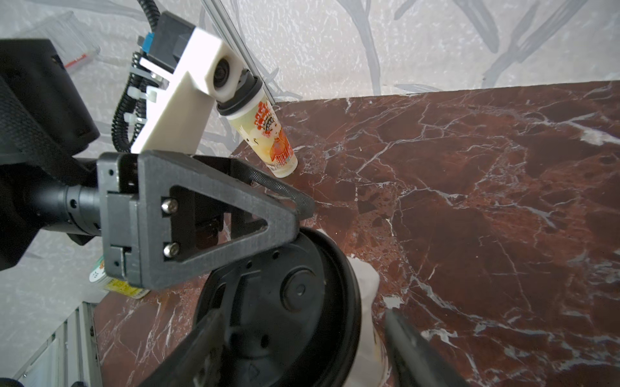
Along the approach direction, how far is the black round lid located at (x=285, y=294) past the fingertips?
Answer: 1 centimetre
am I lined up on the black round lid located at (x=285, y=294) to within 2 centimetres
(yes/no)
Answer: Yes
